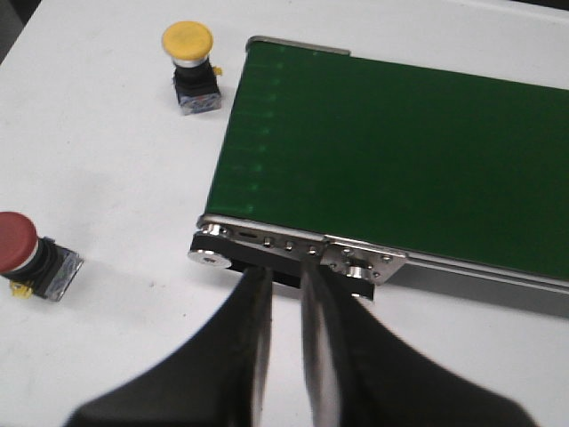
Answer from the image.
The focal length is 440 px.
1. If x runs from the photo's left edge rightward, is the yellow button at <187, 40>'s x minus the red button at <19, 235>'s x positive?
yes
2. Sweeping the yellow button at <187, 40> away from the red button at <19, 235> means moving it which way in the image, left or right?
right
